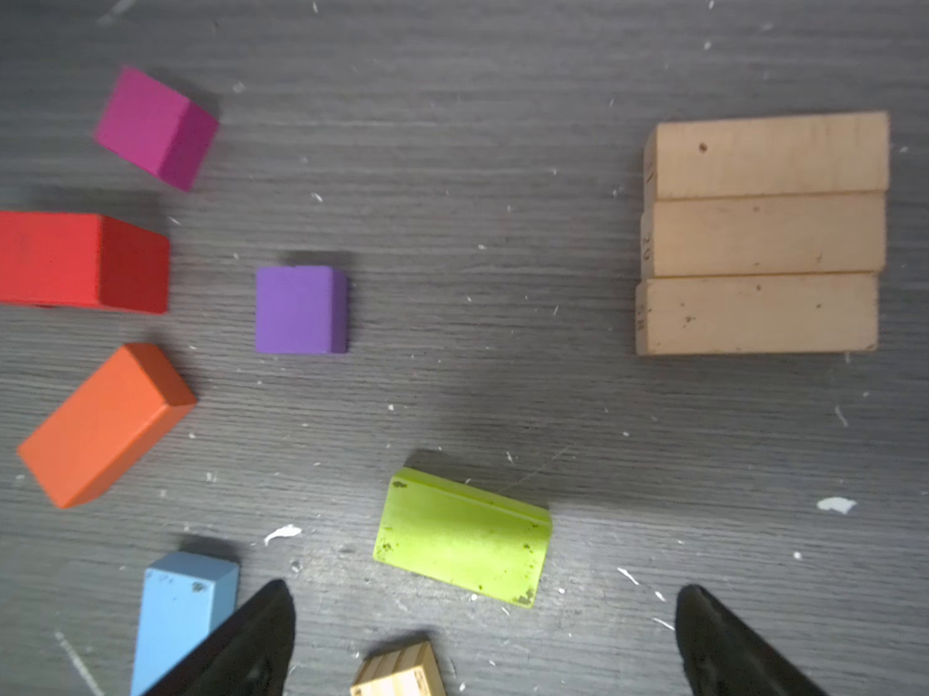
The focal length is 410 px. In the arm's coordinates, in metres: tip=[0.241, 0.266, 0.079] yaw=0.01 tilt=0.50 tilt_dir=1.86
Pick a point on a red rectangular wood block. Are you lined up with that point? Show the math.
Red rectangular wood block: pixel (50, 260)
Going straight down, the gripper lands at: (504, 523)
Error right in the picture ~ -0.153 m
Error up in the picture ~ 0.086 m
Picture right, in the arm's axes = (cos(yaw), sin(yaw)) = (cos(0.01), sin(0.01)) = (1.000, 0.010)
Picture up, in the arm's axes = (-sin(yaw), cos(yaw)) = (-0.010, 1.000)
Move = error right * picture right + error up * picture up = -0.153 * (1.000, 0.010) + 0.086 * (-0.010, 1.000) = (-0.154, 0.084) m
New position = tip + move = (0.241, 0.266) + (-0.154, 0.084) = (0.087, 0.350) m
Length of the move = sqrt((-0.154)**2 + 0.084**2) = 0.175 m
Lined up (within 0.02 m)? 0.175 >= 0.02, so no
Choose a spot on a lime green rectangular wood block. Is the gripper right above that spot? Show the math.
Lime green rectangular wood block: pixel (463, 536)
Going straight down, the gripper lands at: (504, 523)
Error right in the picture ~ -0.014 m
Error up in the picture ~ -0.006 m
Picture right, in the arm's axes = (cos(yaw), sin(yaw)) = (cos(0.01), sin(0.01)) = (1.000, 0.010)
Picture up, in the arm's axes = (-sin(yaw), cos(yaw)) = (-0.010, 1.000)
Move = error right * picture right + error up * picture up = -0.014 * (1.000, 0.010) + (-0.006) * (-0.010, 1.000) = (-0.014, -0.006) m
New position = tip + move = (0.241, 0.266) + (-0.014, -0.006) = (0.227, 0.260) m
Length of the move = sqrt((-0.014)**2 + (-0.006)**2) = 0.015 m
Lined up (within 0.02 m)? 0.015 < 0.02, so yes
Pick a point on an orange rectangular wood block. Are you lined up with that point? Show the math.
Orange rectangular wood block: pixel (104, 425)
Going straight down, the gripper lands at: (504, 523)
Error right in the picture ~ -0.150 m
Error up in the picture ~ 0.030 m
Picture right, in the arm's axes = (cos(yaw), sin(yaw)) = (cos(0.01), sin(0.01)) = (1.000, 0.010)
Picture up, in the arm's axes = (-sin(yaw), cos(yaw)) = (-0.010, 1.000)
Move = error right * picture right + error up * picture up = -0.150 * (1.000, 0.010) + 0.030 * (-0.010, 1.000) = (-0.150, 0.028) m
New position = tip + move = (0.241, 0.266) + (-0.150, 0.028) = (0.091, 0.294) m
Length of the move = sqrt((-0.150)**2 + 0.028**2) = 0.153 m
Lined up (within 0.02 m)? 0.153 >= 0.02, so no
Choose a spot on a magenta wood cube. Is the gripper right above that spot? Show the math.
Magenta wood cube: pixel (154, 127)
Going straight down, the gripper lands at: (504, 523)
Error right in the picture ~ -0.129 m
Error up in the picture ~ 0.135 m
Picture right, in the arm's axes = (cos(yaw), sin(yaw)) = (cos(0.01), sin(0.01)) = (1.000, 0.010)
Picture up, in the arm's axes = (-sin(yaw), cos(yaw)) = (-0.010, 1.000)
Move = error right * picture right + error up * picture up = -0.129 * (1.000, 0.010) + 0.135 * (-0.010, 1.000) = (-0.130, 0.134) m
New position = tip + move = (0.241, 0.266) + (-0.130, 0.134) = (0.111, 0.400) m
Length of the move = sqrt((-0.130)**2 + 0.134**2) = 0.187 m
Lined up (within 0.02 m)? 0.187 >= 0.02, so no
